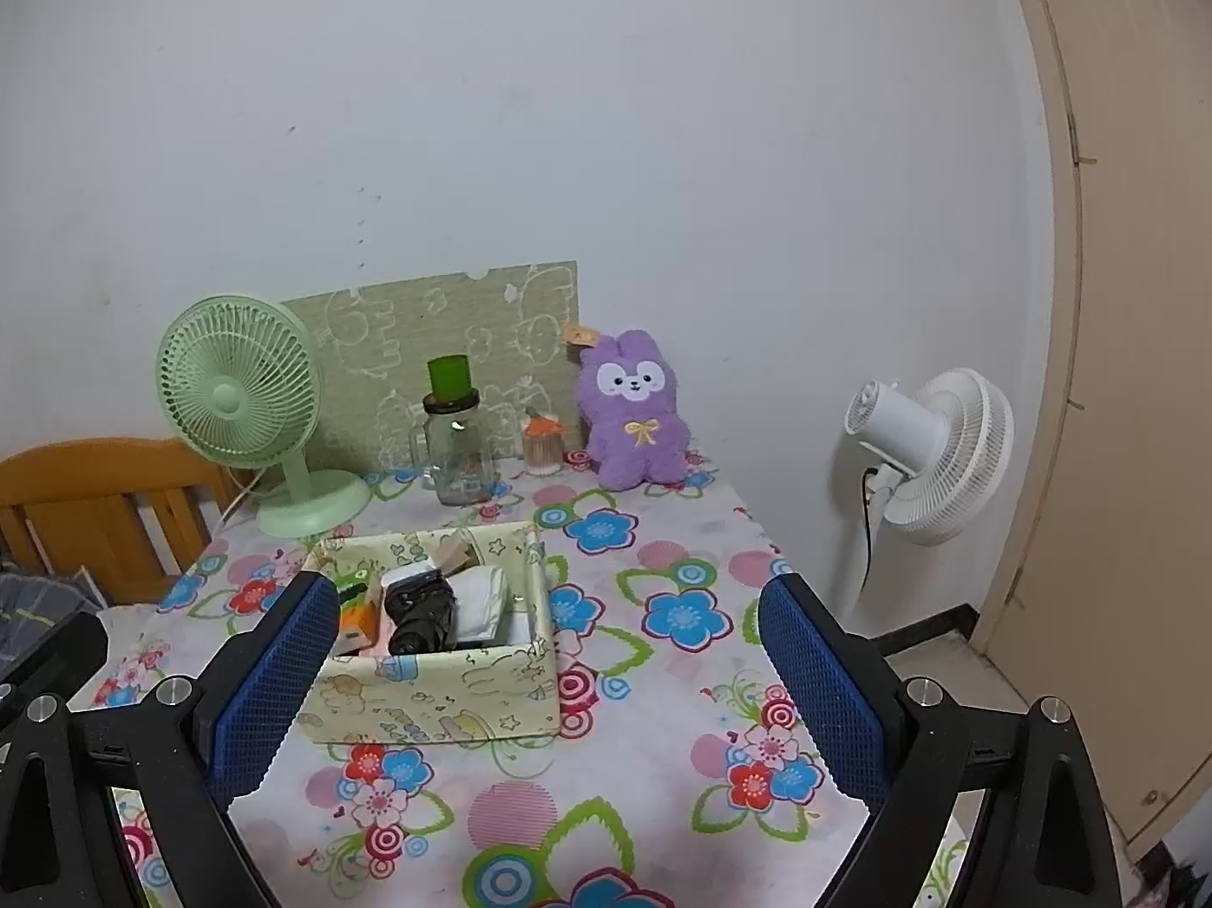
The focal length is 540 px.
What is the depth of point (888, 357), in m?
0.81
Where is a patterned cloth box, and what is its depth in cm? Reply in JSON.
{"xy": [448, 689], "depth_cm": 30.7}
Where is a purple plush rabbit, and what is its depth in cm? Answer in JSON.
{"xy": [637, 408], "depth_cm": 67.4}
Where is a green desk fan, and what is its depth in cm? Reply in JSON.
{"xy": [249, 408], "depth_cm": 52.7}
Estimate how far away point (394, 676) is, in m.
0.30
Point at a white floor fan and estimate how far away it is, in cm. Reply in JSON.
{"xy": [934, 451], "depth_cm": 64.4}
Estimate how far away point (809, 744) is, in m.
0.29
